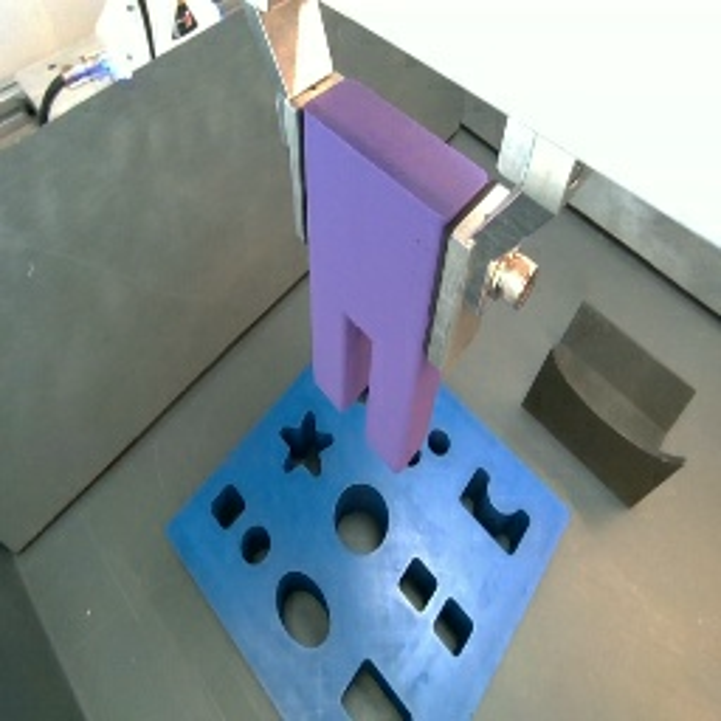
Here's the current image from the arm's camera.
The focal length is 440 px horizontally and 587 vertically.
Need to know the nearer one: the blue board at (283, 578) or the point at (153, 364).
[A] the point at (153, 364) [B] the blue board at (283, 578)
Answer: B
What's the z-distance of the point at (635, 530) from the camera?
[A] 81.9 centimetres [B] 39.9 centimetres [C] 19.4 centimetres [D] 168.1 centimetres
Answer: B
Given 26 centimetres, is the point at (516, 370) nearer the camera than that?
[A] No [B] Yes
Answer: A
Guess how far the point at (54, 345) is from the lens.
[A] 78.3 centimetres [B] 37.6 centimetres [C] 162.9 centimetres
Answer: B
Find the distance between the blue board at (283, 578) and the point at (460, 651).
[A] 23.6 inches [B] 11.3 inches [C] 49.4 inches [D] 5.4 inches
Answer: D
